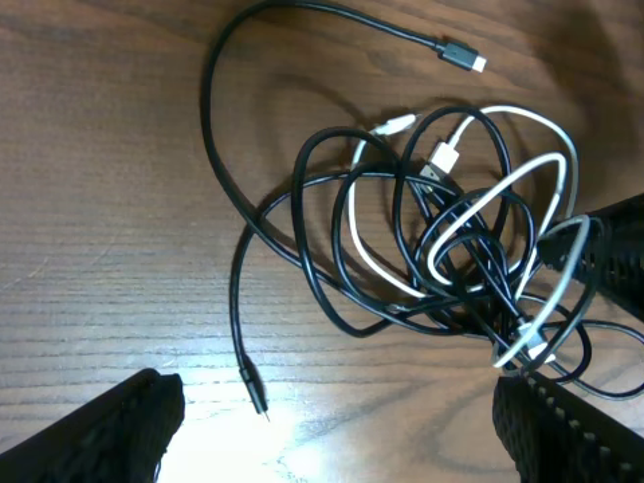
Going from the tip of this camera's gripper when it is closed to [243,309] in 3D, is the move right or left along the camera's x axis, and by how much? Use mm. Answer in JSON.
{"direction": "left", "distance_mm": 44}

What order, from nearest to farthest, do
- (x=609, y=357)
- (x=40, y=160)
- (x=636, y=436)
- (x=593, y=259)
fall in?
(x=636, y=436), (x=40, y=160), (x=593, y=259), (x=609, y=357)

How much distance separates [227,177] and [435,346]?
0.516 feet

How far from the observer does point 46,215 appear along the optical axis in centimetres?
20.2

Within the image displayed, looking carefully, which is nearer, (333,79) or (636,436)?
(636,436)

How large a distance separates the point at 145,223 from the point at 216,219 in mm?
33

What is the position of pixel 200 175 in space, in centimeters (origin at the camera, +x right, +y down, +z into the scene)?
(-6.0, -3.3, 21.9)

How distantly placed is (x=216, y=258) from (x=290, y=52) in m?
0.112

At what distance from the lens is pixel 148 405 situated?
0.089 meters

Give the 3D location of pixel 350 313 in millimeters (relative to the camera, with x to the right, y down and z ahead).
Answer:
(17, 41, 247)

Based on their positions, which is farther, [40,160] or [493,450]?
[493,450]

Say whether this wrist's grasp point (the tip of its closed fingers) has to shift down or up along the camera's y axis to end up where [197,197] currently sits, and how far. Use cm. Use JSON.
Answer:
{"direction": "up", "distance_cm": 5.6}

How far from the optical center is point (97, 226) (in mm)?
208

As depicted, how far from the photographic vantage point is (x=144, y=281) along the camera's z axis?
0.216 metres

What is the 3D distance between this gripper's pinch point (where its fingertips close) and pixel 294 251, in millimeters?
144

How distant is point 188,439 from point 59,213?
12.9 cm

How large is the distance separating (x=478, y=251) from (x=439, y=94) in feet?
0.311

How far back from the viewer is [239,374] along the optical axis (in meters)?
0.233

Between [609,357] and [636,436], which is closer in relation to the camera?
[636,436]

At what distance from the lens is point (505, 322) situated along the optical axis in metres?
0.262

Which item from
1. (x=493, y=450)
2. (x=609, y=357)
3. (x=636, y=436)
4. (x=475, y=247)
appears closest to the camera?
(x=636, y=436)

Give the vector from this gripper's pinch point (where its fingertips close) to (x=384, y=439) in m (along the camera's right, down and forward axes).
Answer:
(0.034, 0.085, 0.165)

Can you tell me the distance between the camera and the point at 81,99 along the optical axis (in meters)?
0.202

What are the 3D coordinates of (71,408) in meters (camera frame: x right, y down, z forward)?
(-0.120, 0.080, 0.212)

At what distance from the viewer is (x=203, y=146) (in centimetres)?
21.8

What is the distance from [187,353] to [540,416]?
7.16 inches

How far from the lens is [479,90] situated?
0.843 feet
